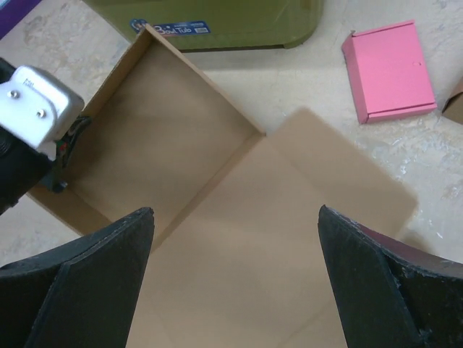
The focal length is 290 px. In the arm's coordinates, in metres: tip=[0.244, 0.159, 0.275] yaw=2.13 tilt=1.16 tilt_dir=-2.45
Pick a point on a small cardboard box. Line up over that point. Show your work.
Small cardboard box: pixel (452, 112)
Spot straight below the gripper: (279, 233)
Offset right in the picture ≈ 0.210 m
Offset up in the picture ≈ 0.149 m
Picture right, in the arm's axes = (cos(yaw), sin(yaw)) = (cos(2.13), sin(2.13)) = (-0.531, 0.848)
Picture up, in the arm's axes = (-sin(yaw), cos(yaw)) = (-0.848, -0.531)
Move = offset right * picture right + offset up * picture up = 0.210 * (-0.531, 0.848) + 0.149 * (-0.848, -0.531) = (-0.238, 0.099) m
New position = tip + move = (0.244, 0.159) + (-0.238, 0.099) = (0.006, 0.258) m
Length of the move = sqrt((-0.238)^2 + 0.099^2) = 0.258 m
Already lined up (within 0.02 m)? 0.258 >= 0.02, so no
